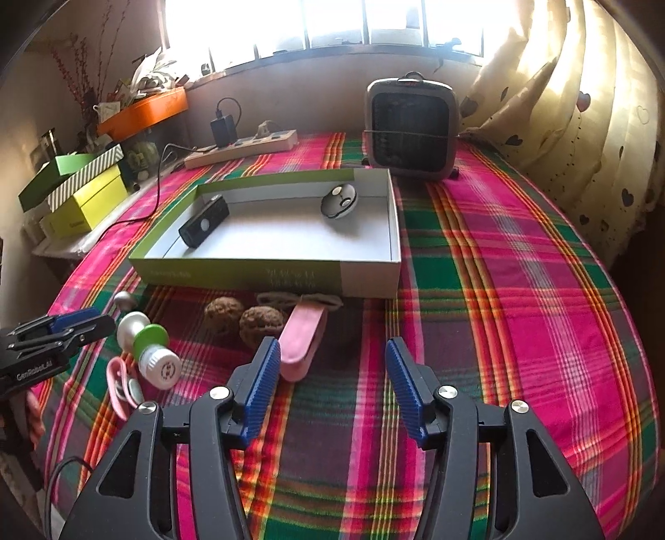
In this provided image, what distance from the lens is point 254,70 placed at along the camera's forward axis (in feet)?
1.519

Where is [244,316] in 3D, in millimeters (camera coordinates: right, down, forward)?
(-52, 23, 148)

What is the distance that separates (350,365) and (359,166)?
295 mm

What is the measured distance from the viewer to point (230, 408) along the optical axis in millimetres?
69

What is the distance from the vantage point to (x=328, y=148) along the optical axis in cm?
43.3

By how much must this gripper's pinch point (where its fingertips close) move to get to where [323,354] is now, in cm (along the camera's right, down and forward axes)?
(-0.5, 1.0, 2.4)

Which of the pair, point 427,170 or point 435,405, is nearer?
point 435,405

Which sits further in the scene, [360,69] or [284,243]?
[360,69]

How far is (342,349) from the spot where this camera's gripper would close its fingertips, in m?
0.027

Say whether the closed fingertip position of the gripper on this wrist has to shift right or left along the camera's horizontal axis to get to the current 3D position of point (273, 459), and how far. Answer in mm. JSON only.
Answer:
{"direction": "left", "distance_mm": 31}

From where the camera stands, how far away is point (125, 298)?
0.579 feet

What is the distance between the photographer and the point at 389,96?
9.39 inches

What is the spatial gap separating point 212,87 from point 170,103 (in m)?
0.124

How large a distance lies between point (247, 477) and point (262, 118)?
70.1 centimetres

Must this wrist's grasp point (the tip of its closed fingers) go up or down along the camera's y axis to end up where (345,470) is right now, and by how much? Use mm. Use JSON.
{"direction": "down", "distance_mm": 60}

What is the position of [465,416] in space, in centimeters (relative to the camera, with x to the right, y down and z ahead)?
(4.0, 4.1, 6.0)

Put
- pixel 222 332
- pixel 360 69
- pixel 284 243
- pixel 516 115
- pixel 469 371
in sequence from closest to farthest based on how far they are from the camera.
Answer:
1. pixel 469 371
2. pixel 222 332
3. pixel 284 243
4. pixel 516 115
5. pixel 360 69

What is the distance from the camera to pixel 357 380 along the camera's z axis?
0.455 ft

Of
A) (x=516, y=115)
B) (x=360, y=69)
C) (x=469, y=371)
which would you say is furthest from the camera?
(x=360, y=69)

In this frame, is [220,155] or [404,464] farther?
[220,155]

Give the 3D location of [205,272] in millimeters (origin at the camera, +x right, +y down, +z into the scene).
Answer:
(-96, -5, 181)

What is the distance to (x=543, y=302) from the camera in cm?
15.5

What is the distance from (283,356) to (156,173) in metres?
0.672

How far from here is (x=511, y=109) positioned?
0.323 metres

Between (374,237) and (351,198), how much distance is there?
4.4 cm

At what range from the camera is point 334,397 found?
0.436 ft

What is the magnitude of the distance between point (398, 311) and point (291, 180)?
0.623ft
